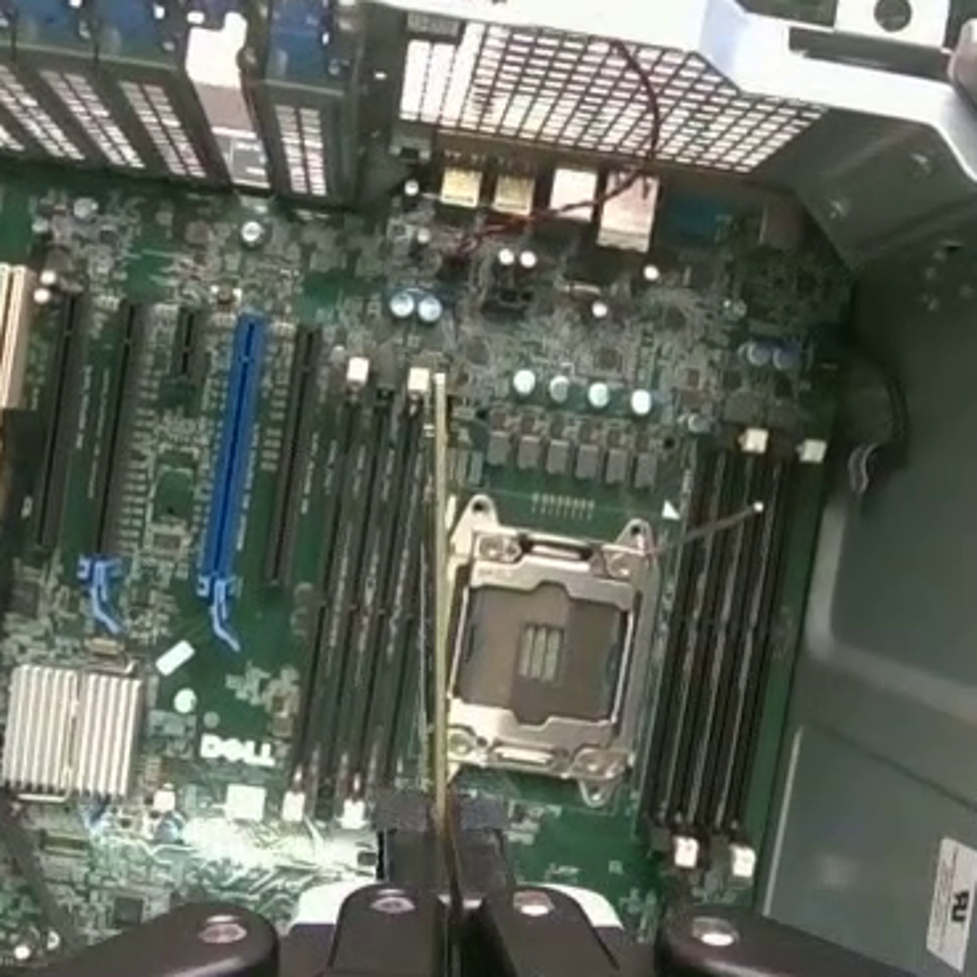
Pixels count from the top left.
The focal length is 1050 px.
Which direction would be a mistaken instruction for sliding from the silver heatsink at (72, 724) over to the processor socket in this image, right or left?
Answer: left
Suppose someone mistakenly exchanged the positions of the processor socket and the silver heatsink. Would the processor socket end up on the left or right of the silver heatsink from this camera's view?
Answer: left
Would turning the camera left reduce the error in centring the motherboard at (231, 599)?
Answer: yes
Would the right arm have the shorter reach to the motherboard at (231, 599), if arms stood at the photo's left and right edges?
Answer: no
